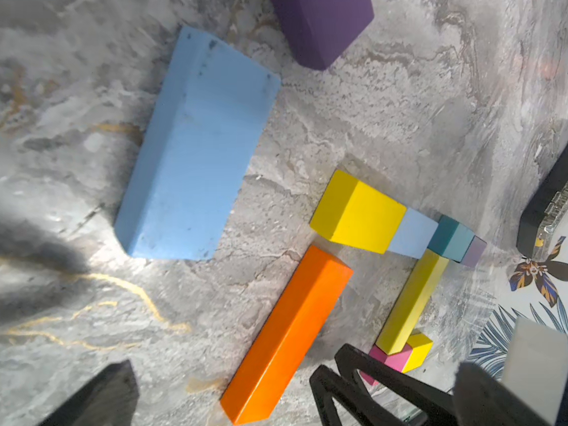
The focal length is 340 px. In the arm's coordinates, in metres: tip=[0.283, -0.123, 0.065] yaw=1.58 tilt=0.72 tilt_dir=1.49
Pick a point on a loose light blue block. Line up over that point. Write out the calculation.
Loose light blue block: at (195, 146)
Spot straight below the gripper: (199, 273)
Gap right in the picture ≈ -0.001 m
Gap up in the picture ≈ 0.054 m
Picture right, in the arm's axes = (cos(yaw), sin(yaw)) = (cos(1.58), sin(1.58)) = (-0.009, 1.000)
Picture up, in the arm's axes = (-sin(yaw), cos(yaw)) = (-1.000, -0.009)
Move = gap right × picture right + gap up × picture up = -0.001 × (-0.009, 1.000) + 0.054 × (-1.000, -0.009) = (-0.054, -0.001) m
Target = tip + move = (0.283, -0.123) + (-0.054, -0.001) = (0.229, -0.124) m
Distance to move = √((-0.054)² + (-0.001)²) = 0.054 m
Lined up to begin with (within 0.02 m)? 0.054 ≥ 0.02, so no
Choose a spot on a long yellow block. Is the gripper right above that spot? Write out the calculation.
Long yellow block: at (413, 309)
Spot straight below the gripper: (199, 273)
Gap right in the picture ≈ 0.166 m
Gap up in the picture ≈ -0.128 m
Picture right, in the arm's axes = (cos(yaw), sin(yaw)) = (cos(1.58), sin(1.58)) = (-0.009, 1.000)
Picture up, in the arm's axes = (-sin(yaw), cos(yaw)) = (-1.000, -0.009)
Move = gap right × picture right + gap up × picture up = 0.166 × (-0.009, 1.000) + (-0.128) × (-1.000, -0.009) = (0.127, 0.167) m
Target = tip + move = (0.283, -0.123) + (0.127, 0.167) = (0.410, 0.044) m
Distance to move = √(0.127² + 0.167²) = 0.210 m
Lined up (within 0.02 m)? 0.210 ≥ 0.02, so no
